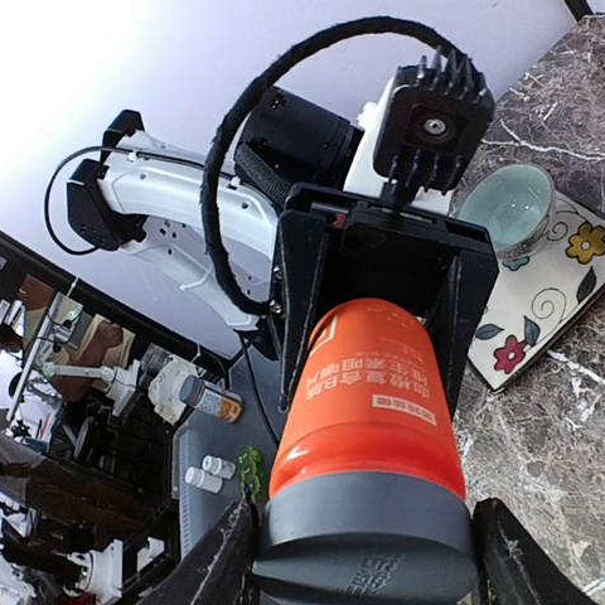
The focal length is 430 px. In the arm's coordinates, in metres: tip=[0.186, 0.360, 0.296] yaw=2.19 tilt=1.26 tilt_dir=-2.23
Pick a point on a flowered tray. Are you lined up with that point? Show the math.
Flowered tray: at (545, 289)
Spot straight below the gripper: (365, 522)
Error right in the picture ≈ 0.001 m
Error up in the picture ≈ 0.261 m
Picture right, in the arm's axes = (cos(yaw), sin(yaw)) = (cos(2.19), sin(2.19)) = (-0.580, 0.814)
Picture up, in the arm's axes = (-sin(yaw), cos(yaw)) = (-0.814, -0.580)
Move = error right × picture right + error up × picture up = 0.001 × (-0.580, 0.814) + 0.261 × (-0.814, -0.580) = (-0.213, -0.151) m
Goal = tip + move = (0.186, 0.360) + (-0.213, -0.151) = (-0.027, 0.209) m
Distance to move = √((-0.213)² + (-0.151)²) = 0.261 m
Lined up (within 0.02 m)? 0.261 ≥ 0.02, so no
